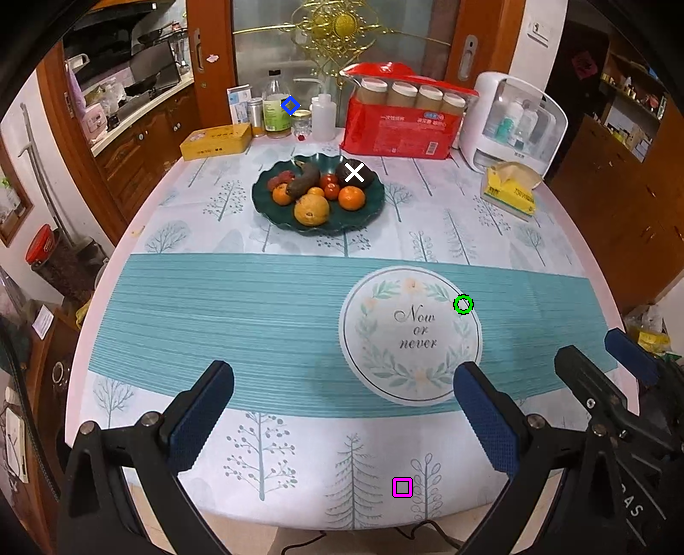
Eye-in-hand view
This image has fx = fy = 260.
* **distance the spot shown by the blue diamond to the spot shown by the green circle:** 62.6cm
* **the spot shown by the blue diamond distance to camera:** 55.9cm
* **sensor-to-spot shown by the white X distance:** 44.1cm
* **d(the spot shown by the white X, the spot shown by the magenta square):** 48.4cm
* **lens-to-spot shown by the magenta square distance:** 22.6cm
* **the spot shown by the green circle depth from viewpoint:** 36.3cm
